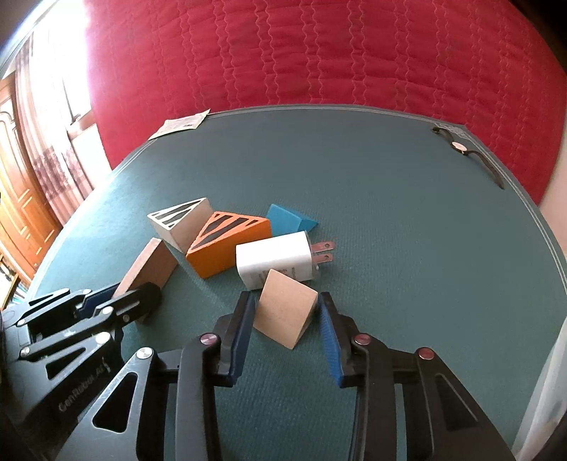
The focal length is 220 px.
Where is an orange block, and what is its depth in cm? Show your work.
Pixel: (211, 253)
Edges: (191, 265), (253, 216)
Span in the image = sqrt((253 - 191)^2 + (265 - 216)^2) = 79 px
Real span ≈ 5.3 cm
Depth = focal length * real span / span in the image = 220 * 5.3 / 79 = 14.8 cm
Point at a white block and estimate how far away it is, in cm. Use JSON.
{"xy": [178, 225], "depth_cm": 15.0}
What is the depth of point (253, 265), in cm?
12.1
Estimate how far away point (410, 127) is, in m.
0.31
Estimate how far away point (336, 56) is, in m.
0.34
